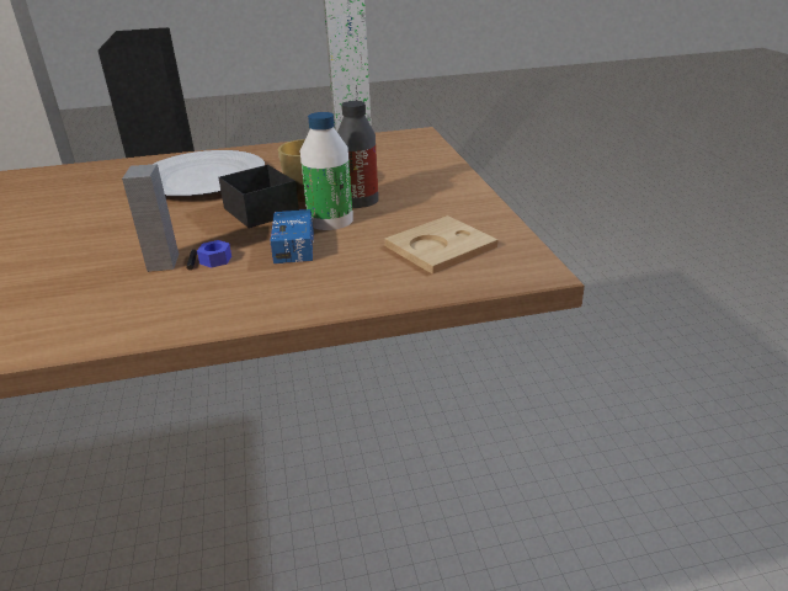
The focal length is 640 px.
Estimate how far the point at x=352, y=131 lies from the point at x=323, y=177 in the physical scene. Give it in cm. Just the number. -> 9
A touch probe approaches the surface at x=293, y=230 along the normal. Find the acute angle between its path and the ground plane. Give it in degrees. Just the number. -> 90
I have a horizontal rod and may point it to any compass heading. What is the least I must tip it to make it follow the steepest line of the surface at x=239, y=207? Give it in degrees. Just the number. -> 89
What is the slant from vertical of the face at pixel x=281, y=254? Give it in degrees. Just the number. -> 0
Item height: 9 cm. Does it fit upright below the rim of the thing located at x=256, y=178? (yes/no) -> no
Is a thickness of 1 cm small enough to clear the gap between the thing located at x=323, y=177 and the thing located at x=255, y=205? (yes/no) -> yes
